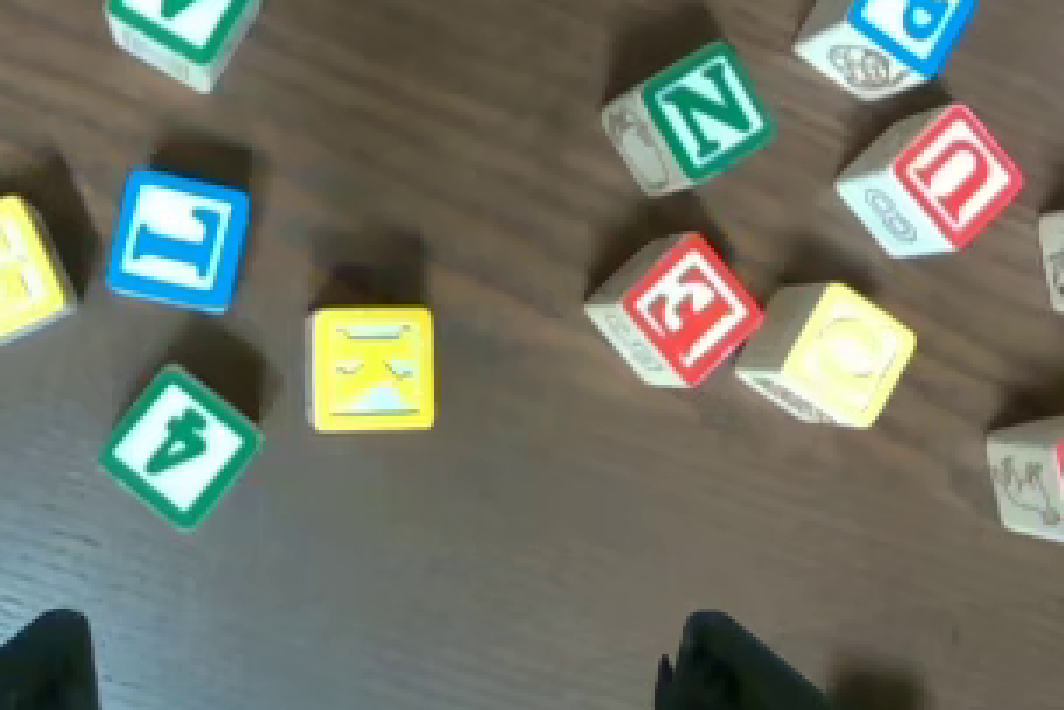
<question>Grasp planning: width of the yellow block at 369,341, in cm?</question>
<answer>3.0 cm</answer>
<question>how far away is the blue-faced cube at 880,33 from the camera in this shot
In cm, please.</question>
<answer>30.7 cm</answer>
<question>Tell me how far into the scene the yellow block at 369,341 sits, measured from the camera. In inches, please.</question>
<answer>11.2 in</answer>
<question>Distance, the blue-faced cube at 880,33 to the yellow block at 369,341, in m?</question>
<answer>0.163 m</answer>
